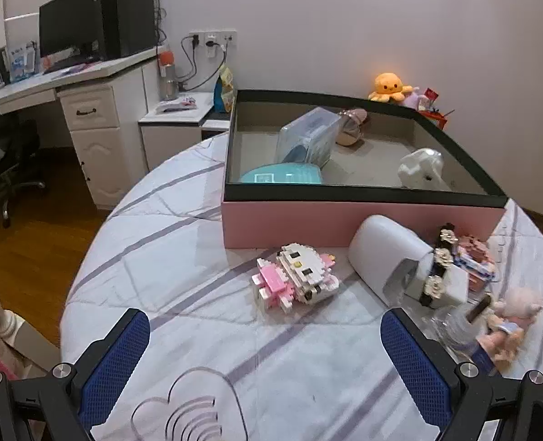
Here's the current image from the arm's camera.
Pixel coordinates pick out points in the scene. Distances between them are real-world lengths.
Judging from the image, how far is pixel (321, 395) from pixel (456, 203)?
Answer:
0.191 m.
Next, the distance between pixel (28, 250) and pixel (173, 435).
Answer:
1.500 m.
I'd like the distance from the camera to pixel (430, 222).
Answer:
0.218 m.
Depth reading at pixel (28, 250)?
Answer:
1.028 m.
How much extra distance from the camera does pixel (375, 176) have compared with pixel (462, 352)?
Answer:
0.170 m.
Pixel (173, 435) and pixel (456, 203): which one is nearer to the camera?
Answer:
Pixel (173, 435).
